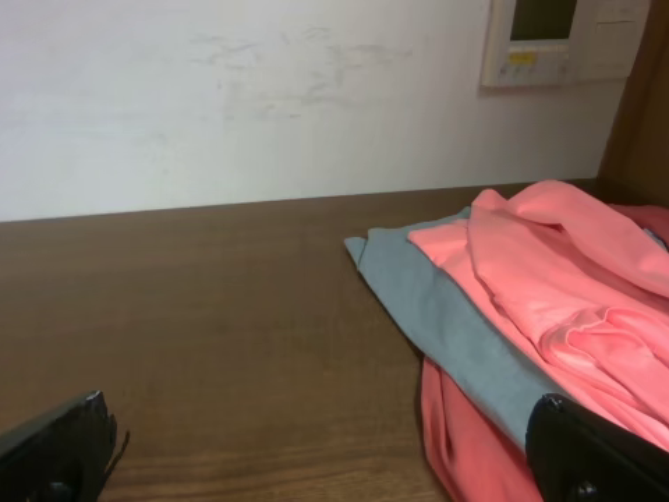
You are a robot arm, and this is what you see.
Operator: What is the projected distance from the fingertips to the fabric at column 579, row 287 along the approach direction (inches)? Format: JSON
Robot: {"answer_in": 9.9}
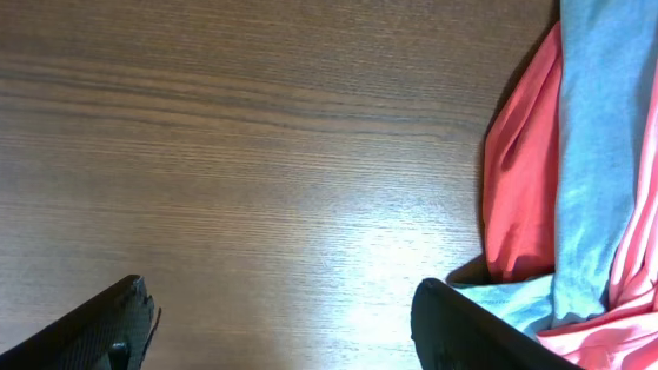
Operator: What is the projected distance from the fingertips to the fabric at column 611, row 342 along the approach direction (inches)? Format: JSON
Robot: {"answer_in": 5.2}
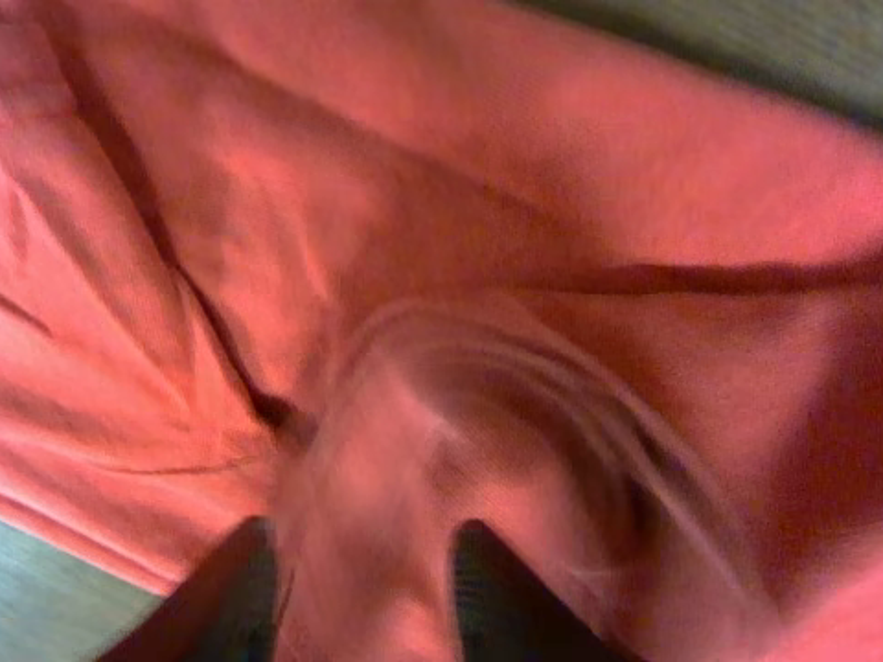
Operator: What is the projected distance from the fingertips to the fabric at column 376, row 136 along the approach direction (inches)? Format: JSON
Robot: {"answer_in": 2.1}
